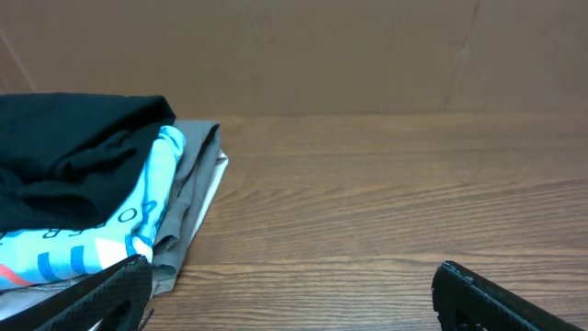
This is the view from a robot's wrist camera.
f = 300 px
[request] The distance from the gripper fingertips to the black fabric near <78, 137> is what?
[reply] It measures 27.0 centimetres.
